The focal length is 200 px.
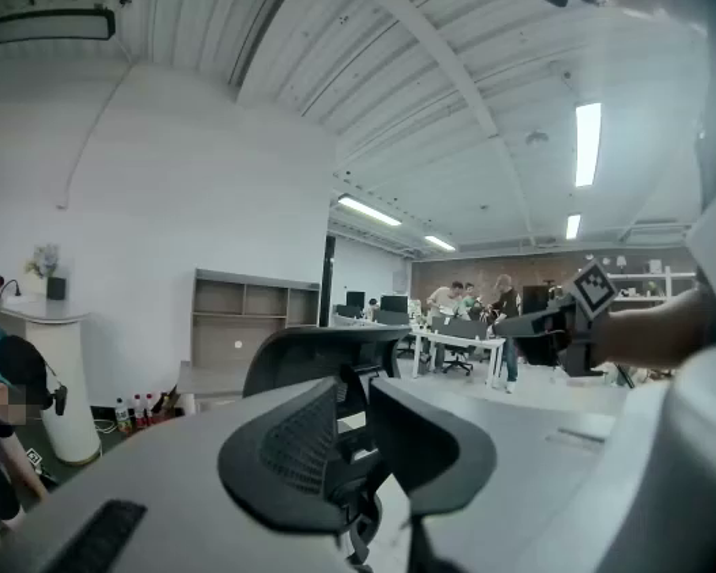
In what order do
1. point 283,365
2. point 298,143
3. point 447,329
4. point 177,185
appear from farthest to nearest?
point 447,329, point 298,143, point 177,185, point 283,365

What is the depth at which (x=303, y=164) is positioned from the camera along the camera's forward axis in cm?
169.2

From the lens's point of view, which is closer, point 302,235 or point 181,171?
point 181,171

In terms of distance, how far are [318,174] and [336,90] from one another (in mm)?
813

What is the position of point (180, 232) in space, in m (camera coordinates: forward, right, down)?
(1.075, -1.192, -0.355)

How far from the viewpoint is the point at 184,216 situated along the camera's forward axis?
108.6cm

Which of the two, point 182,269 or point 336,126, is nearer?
point 182,269

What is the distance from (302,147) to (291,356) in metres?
2.025

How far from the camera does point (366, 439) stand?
31.1 cm

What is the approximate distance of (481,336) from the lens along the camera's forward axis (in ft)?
8.429

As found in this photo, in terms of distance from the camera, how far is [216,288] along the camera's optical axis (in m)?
1.221

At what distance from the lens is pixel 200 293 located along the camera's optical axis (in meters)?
1.151

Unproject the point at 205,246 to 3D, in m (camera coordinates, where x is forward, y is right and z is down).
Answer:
(1.198, -1.053, -0.274)

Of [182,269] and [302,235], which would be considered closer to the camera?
[182,269]

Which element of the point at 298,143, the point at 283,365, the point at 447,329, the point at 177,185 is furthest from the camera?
the point at 447,329

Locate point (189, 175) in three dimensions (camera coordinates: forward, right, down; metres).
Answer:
(1.079, -1.191, -0.786)

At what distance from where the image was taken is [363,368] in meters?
0.340

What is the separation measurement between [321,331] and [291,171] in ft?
5.884

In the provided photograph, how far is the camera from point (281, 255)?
1587mm

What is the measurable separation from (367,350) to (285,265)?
1425mm

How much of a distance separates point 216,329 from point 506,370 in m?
4.553

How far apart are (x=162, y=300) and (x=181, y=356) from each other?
396mm

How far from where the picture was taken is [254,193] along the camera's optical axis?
141.3 centimetres
